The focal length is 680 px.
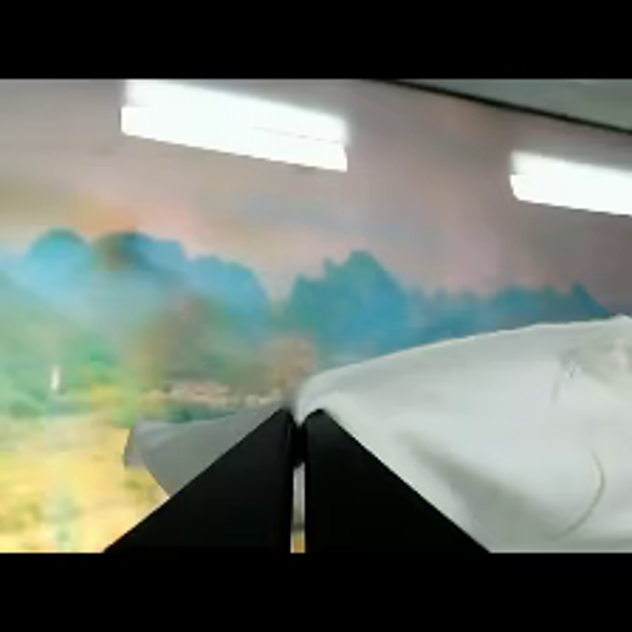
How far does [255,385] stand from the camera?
1.416 ft

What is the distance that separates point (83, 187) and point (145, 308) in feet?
0.312

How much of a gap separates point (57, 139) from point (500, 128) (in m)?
0.401

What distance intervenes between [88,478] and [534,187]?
46.1cm

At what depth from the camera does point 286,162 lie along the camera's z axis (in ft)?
1.715

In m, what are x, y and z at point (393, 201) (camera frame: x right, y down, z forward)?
(0.080, -0.101, 0.546)

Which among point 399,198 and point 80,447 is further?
point 399,198

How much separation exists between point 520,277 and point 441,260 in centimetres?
7.5

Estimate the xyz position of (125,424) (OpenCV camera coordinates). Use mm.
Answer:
(-98, 57, 392)

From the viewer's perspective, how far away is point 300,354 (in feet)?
1.476

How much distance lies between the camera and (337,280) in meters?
0.491

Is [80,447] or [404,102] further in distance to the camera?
[404,102]

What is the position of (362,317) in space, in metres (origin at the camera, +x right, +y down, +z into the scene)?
(0.049, -0.007, 0.485)

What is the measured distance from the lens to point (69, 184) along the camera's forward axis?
44.5 cm

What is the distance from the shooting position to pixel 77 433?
38.1cm

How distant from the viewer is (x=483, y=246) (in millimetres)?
559

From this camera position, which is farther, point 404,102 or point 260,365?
point 404,102

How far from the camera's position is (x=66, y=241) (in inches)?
16.83

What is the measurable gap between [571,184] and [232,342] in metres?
0.387

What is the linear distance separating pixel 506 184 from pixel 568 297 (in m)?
0.116

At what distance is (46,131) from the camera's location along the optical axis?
0.456 m
